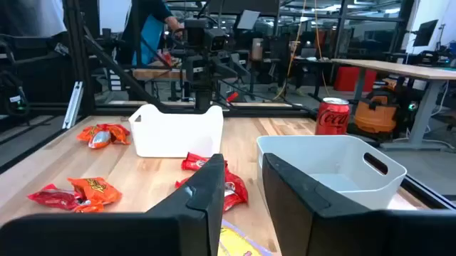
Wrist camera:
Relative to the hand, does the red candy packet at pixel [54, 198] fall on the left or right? left
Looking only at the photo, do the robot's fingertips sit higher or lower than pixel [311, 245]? higher
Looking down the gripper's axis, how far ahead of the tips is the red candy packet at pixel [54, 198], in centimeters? 17.8
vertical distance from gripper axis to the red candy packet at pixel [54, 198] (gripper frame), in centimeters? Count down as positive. +15.8
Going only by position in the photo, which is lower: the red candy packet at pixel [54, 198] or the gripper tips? the red candy packet at pixel [54, 198]
